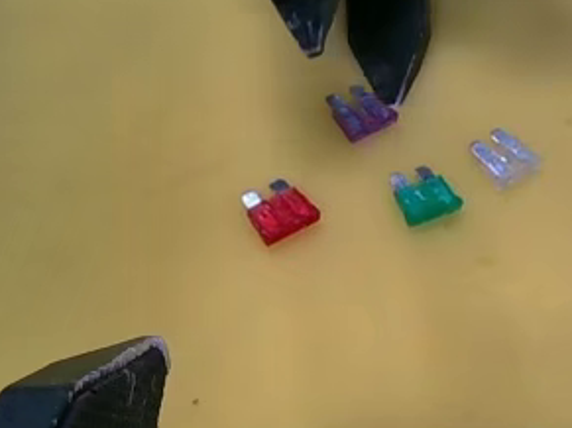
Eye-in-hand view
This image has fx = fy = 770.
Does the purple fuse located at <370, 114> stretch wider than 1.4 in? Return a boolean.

false

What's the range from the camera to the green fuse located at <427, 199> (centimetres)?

22.9 cm

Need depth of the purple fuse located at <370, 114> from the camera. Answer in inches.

9.6 in

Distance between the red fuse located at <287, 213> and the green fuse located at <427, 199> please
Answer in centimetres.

4.2 cm

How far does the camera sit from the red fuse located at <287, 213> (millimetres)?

221 mm

